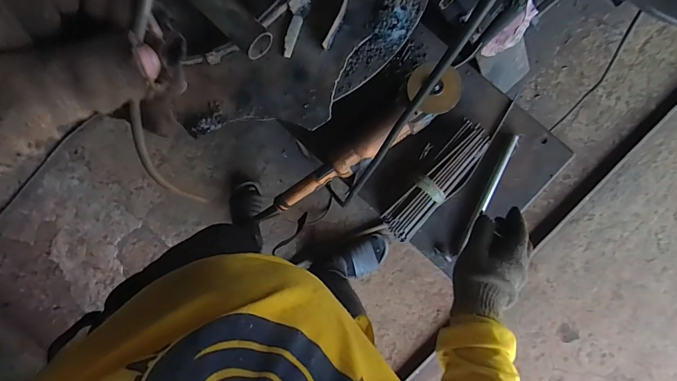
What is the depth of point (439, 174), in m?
0.680
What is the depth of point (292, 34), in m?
0.413
